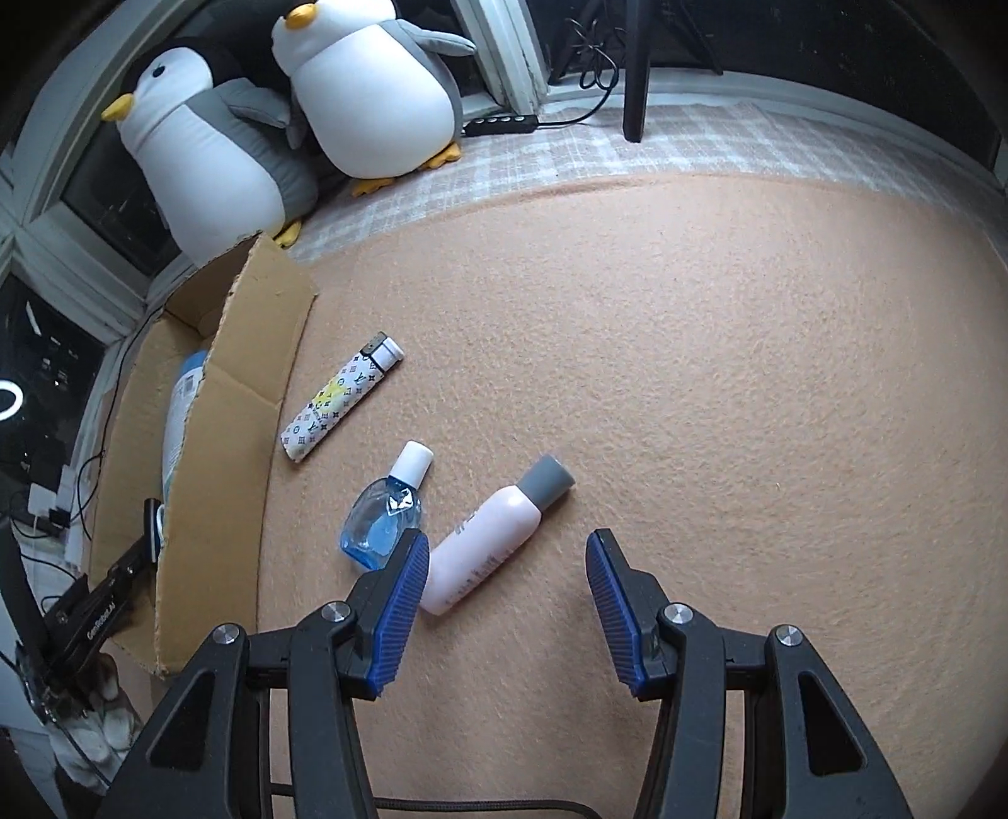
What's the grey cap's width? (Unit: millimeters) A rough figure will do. 16 mm
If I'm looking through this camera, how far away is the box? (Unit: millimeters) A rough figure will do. 172 mm
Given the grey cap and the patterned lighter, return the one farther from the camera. the patterned lighter
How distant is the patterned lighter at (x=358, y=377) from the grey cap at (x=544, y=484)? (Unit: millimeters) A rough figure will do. 110 mm
